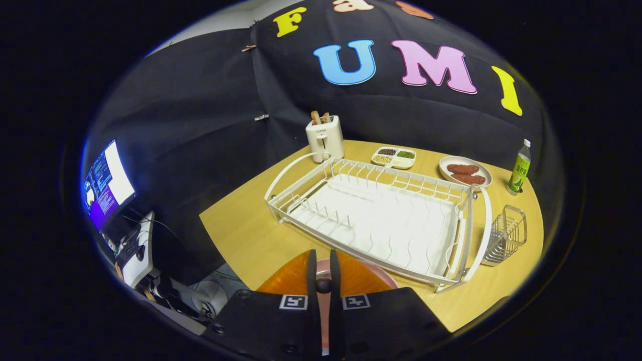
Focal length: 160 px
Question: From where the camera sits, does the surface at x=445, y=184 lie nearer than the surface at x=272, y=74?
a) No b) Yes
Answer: b) Yes

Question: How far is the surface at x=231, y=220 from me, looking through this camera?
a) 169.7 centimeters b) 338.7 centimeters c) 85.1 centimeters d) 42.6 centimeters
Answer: d) 42.6 centimeters

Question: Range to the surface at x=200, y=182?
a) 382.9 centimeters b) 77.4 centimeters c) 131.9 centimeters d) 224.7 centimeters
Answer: b) 77.4 centimeters

